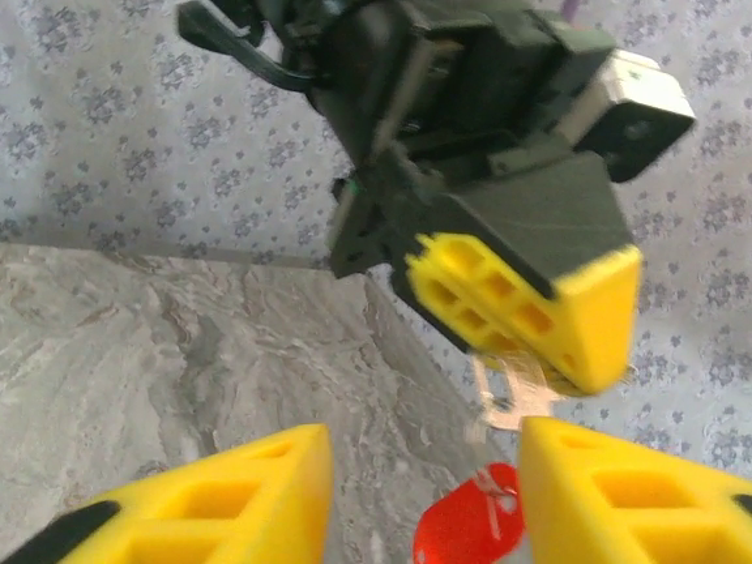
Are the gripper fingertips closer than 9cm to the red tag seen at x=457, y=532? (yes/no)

yes

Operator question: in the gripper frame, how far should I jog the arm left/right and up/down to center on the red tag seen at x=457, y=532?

0.8cm to the right, 4.0cm down

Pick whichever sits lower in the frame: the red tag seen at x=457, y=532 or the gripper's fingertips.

the red tag seen at x=457, y=532

